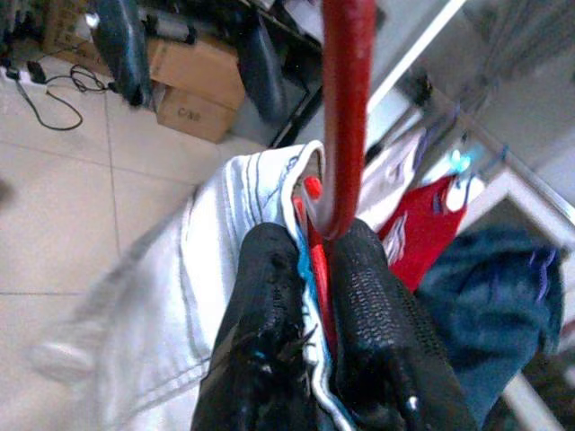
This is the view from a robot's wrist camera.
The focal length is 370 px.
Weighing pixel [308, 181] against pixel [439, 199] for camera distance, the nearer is pixel [308, 181].
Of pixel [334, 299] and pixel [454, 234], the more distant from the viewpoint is pixel [454, 234].
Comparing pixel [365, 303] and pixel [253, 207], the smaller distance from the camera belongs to pixel [365, 303].
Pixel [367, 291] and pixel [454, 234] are 67.3 cm apart.
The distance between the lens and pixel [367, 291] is 6.2 cm.
